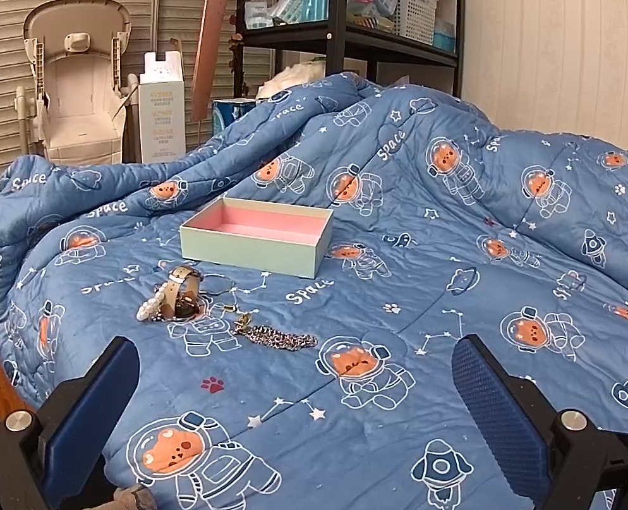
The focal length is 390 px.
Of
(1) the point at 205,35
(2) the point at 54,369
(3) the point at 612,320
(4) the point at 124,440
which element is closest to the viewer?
(4) the point at 124,440

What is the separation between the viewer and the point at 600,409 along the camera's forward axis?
0.930 ft

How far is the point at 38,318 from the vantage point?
409mm

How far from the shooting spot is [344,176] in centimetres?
68.9

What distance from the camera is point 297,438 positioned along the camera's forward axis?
10.91 inches

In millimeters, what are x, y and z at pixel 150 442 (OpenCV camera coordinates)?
(-121, 145, 252)

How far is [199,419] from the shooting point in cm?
27.8

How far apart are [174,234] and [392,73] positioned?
150.0cm

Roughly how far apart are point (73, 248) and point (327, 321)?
389mm

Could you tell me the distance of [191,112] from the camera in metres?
1.027

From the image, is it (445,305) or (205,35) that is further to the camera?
(205,35)

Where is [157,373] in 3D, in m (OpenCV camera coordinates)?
(-0.139, 0.109, 0.319)

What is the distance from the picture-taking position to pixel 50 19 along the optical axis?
107.9 centimetres

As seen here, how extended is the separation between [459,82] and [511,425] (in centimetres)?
166.9

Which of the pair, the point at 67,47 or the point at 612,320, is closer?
the point at 612,320

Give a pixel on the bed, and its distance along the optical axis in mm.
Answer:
[484,299], 470 mm

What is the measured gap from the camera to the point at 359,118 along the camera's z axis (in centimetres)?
68.8

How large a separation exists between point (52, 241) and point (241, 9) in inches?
41.66
